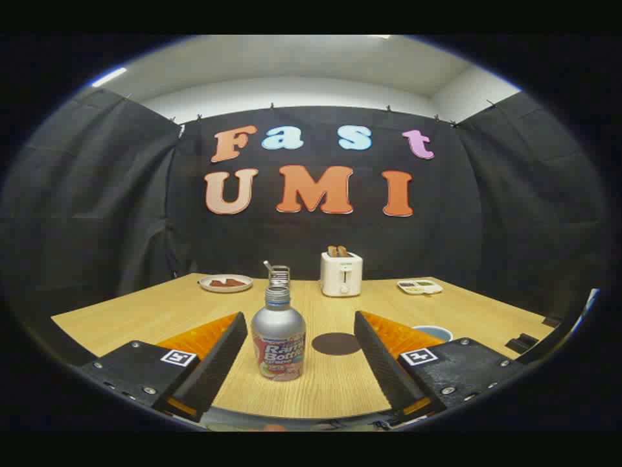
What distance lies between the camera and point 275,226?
0.890 meters

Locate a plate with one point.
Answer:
[225,283]

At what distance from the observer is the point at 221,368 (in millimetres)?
82

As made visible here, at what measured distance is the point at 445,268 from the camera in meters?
0.849

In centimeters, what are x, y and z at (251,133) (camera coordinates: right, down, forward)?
(-27.9, -57.0, 90.8)

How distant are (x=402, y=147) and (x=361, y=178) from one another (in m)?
0.296

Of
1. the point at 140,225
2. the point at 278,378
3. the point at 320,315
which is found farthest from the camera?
the point at 140,225

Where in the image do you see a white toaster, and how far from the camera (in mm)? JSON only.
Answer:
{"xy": [341, 273], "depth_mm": 620}

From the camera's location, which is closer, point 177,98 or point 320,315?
point 320,315

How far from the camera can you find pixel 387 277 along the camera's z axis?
33.83 inches

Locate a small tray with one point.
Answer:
(420, 287)

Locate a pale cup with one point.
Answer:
(433, 333)

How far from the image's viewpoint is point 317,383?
22.6 centimetres

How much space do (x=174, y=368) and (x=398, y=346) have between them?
0.350 ft

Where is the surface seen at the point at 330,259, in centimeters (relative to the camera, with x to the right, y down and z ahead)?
(6.1, 9.1, 64.3)

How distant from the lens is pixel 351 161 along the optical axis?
0.878m

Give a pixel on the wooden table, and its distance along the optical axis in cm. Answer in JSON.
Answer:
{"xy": [160, 312], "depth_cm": 42.1}

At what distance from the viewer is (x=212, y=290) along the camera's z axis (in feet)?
2.094

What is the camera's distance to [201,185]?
3.000 ft

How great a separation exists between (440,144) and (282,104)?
2.931ft

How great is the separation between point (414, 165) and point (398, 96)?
0.657 m

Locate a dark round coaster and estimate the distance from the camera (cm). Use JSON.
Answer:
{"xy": [335, 344], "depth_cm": 34.7}

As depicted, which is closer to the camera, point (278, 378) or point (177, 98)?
point (278, 378)
